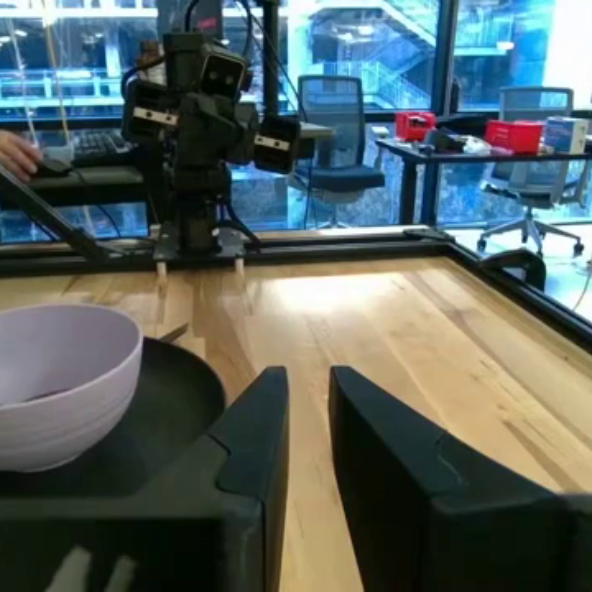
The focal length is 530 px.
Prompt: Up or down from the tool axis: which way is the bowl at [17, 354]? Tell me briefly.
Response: You'd move down.

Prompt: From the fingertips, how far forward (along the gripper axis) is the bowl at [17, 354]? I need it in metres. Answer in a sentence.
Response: Along where the gripper points, the separation between its tips and the bowl is 0.264 meters.

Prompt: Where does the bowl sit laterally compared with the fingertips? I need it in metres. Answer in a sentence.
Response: I need to move sideways to line up with the bowl, and the move is 0.197 meters left.

